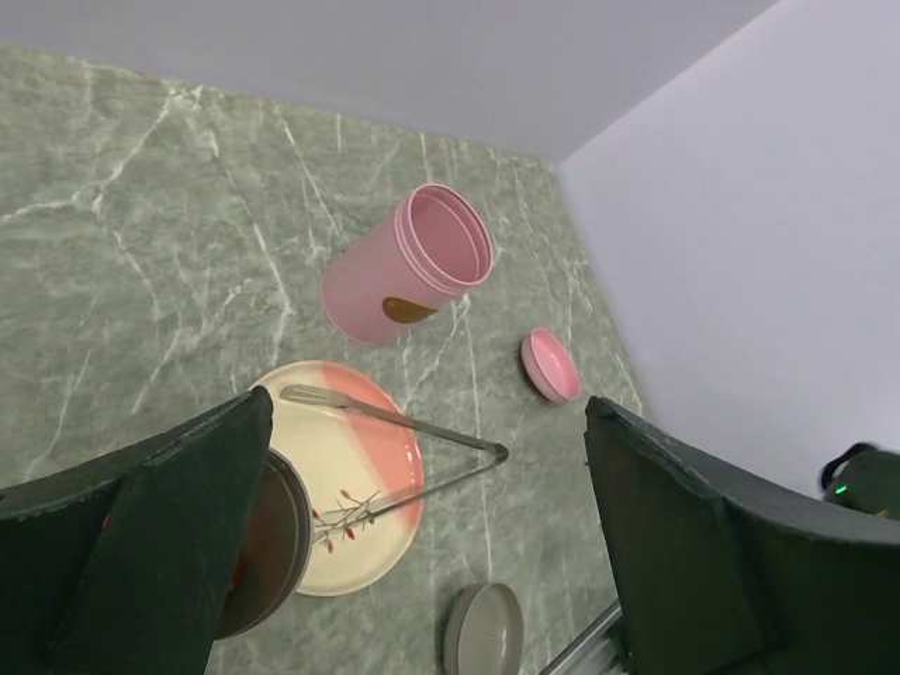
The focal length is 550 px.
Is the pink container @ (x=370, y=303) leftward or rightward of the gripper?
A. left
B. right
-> A
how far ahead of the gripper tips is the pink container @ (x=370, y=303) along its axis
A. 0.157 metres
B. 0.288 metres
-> B
